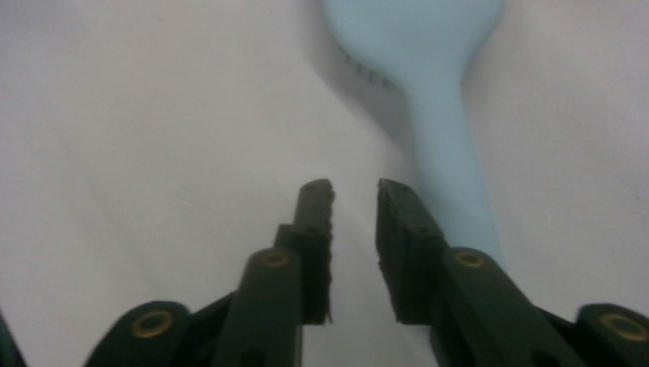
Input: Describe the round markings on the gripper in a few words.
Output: Brass-coloured rings
Input: What depth does the camera see point 26,344 at? [inches]
Output: 5.9 inches
Input: Report the depth value at point 380,103. [inches]
Output: 6.2 inches
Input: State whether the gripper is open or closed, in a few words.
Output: Partly open
Input: Who's farther from the camera here, the handle seen at 447,170 or point 71,112?
Output: point 71,112
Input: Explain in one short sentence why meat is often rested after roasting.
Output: Resting helps the meat keep more of its juices when it is sliced.
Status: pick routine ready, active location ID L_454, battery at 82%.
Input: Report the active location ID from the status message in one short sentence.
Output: The active location ID is L_454.
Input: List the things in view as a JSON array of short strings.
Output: ["light blue brush", "whitish surface", "black gripper fingers"]
